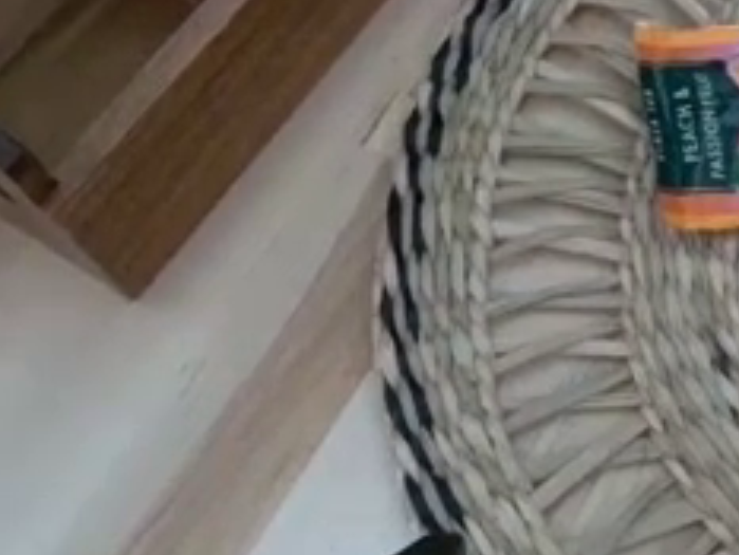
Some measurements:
Query: Depth of point (x=71, y=7) minus depth of point (x=290, y=350), in inches? Roughly is fine. Number only.
Result: 2
Query: how far apart point (x=156, y=518) and point (x=417, y=258)
Report lengths in inches. Roughly is fine. Number only.
Result: 4
Query: How distant is point (x=382, y=521) from point (x=404, y=220), in inches? Roughly is fine. Number only.
Result: 3
Query: I'd like the distance from the camera to point (x=417, y=258). Report lengths in inches. Roughly is fine. Number only.
Result: 11
Query: How far is point (x=382, y=521) from me, looking through this camera, in inches? Roughly is fine. Number only.
Result: 10
Query: Say the depth of point (x=404, y=220). Report lengths in inches. Roughly is fine. Number only.
Result: 11
Query: How far is point (x=156, y=518) from where the picture was taken, in inches? Roughly is fine. Number only.
Result: 10
Query: Point (x=442, y=283) — depth, in inches? Roughly is fine. Number only.
Result: 11
